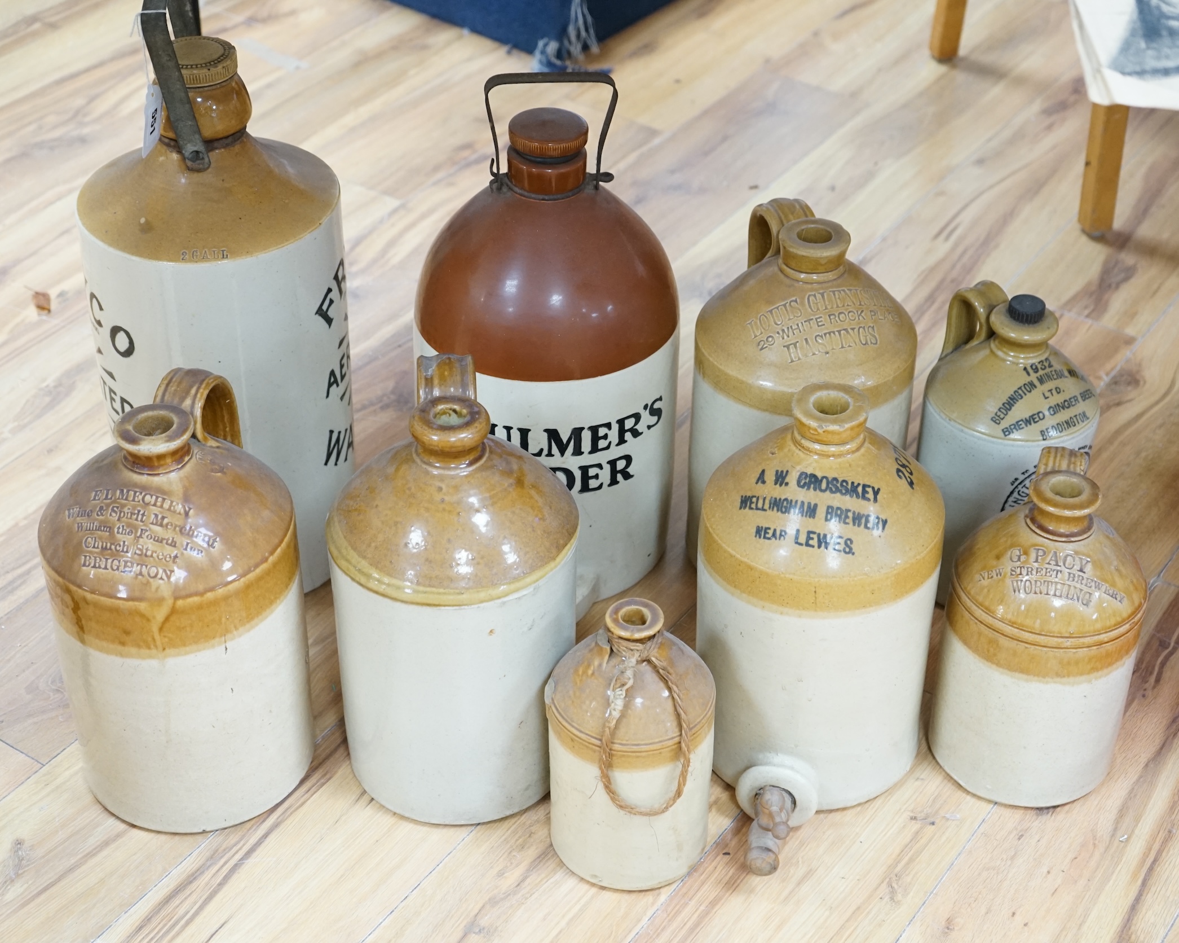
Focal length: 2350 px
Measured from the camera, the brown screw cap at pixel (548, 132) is 1.94 metres away.
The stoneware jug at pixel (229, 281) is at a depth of 1.95 metres.
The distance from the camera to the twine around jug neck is 1.77 metres.
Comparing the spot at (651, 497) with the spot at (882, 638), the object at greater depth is the spot at (651, 497).
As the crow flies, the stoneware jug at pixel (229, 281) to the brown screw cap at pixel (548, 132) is 0.29 metres.
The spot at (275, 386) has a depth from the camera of 2.04 metres.
